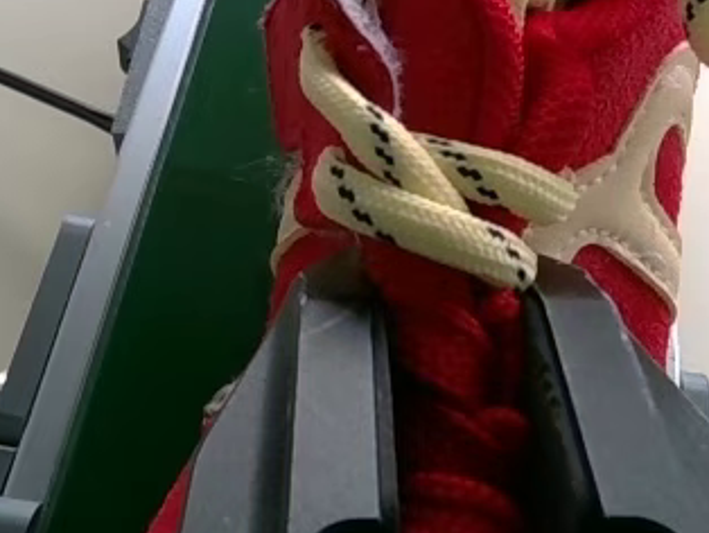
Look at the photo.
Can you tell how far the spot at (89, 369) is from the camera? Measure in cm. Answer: 14.2
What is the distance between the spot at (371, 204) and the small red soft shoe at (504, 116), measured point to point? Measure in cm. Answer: 1.6
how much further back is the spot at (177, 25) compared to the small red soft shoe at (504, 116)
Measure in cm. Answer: 9.5
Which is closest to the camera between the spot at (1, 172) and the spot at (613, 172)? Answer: spot at (613, 172)
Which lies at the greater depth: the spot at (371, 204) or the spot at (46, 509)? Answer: spot at (46, 509)
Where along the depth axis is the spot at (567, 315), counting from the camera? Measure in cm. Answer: 7.6
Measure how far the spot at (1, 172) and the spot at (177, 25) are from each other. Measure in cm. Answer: 7.4
